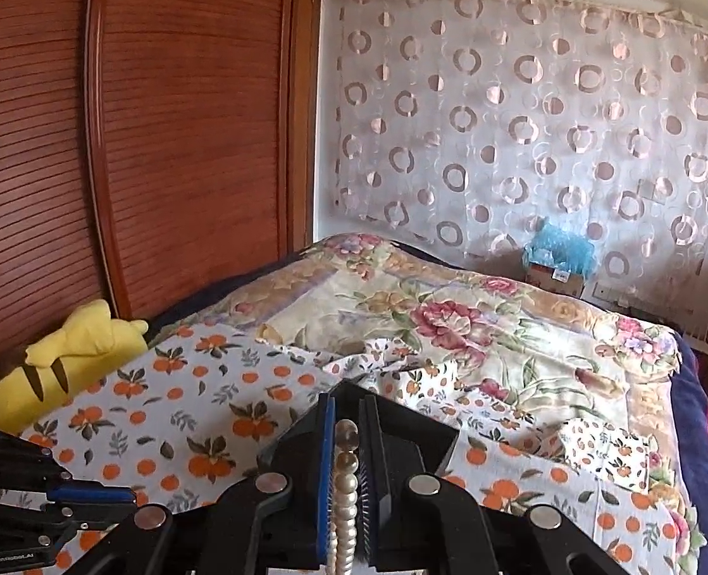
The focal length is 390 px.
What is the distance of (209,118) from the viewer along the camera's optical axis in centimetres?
100.0

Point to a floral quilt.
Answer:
(444, 315)

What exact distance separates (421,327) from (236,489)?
106.4 cm

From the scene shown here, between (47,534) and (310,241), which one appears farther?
(310,241)

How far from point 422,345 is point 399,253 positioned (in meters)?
0.562

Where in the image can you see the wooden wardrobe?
(64,138)

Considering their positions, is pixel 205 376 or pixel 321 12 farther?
pixel 321 12

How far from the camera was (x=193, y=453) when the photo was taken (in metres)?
0.345

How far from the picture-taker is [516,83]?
163.2cm

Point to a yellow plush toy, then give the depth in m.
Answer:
(64, 353), 0.577 m

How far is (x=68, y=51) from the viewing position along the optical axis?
58.3 centimetres

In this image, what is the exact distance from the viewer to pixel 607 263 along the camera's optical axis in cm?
170.7

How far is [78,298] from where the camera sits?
2.670ft

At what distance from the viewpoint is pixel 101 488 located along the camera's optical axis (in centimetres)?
18.1

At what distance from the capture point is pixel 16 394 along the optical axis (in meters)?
0.464

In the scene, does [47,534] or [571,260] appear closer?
[47,534]

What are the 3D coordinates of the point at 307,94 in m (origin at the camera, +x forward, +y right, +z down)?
(2.071, -0.263, -1.130)

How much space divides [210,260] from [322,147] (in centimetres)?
140.3

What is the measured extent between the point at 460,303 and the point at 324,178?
1.455m

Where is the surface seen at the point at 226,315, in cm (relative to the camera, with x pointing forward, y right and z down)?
(97.7, -33.2, 7.0)

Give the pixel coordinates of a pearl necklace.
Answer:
(343,512)
